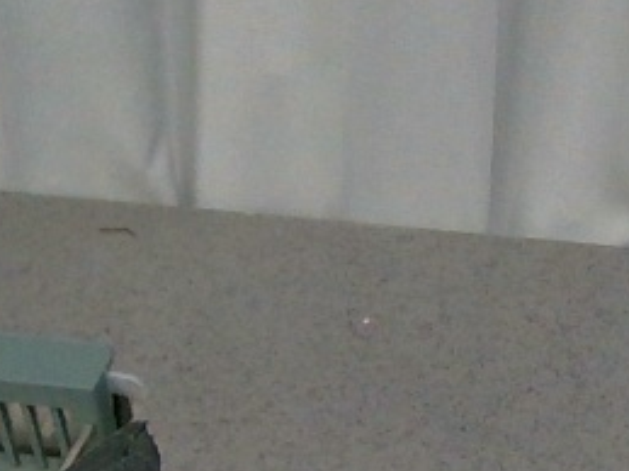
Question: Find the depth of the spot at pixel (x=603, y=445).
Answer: approx. 47.7 cm

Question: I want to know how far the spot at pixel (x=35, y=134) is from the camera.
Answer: approx. 69.8 cm

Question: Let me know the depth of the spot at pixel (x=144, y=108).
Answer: approx. 68.6 cm

